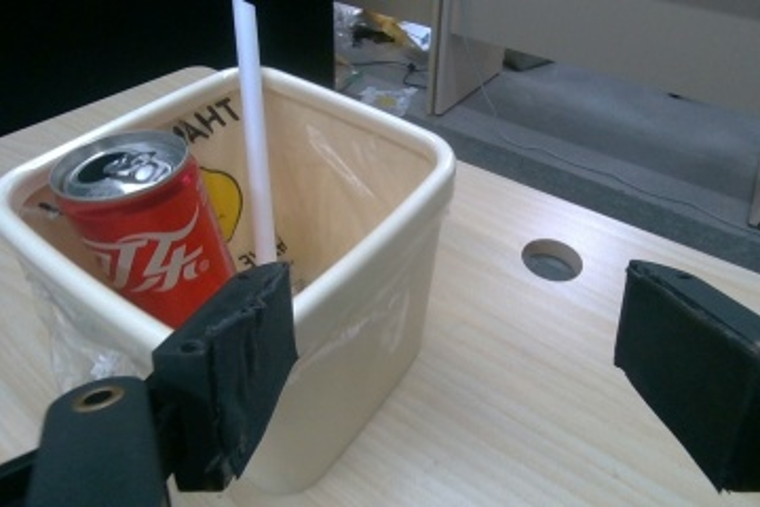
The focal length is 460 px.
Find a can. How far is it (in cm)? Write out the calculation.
Position in the image: (140, 239)
Endpoints: (98, 258), (204, 181)
Size in the image = sqrt((204 - 98)**2 + (258 - 181)**2) = 131 px
Actual size ~ 5.4 cm
Depth = focal length * actual size / size in the image = 460 * 5.4 / 131 = 19.0 cm
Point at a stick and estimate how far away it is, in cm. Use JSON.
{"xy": [254, 132], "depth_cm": 25.2}
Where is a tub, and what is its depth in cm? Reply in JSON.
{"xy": [374, 307], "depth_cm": 19.6}
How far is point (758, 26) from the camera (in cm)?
116.1
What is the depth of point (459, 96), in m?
1.900
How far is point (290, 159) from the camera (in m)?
0.296
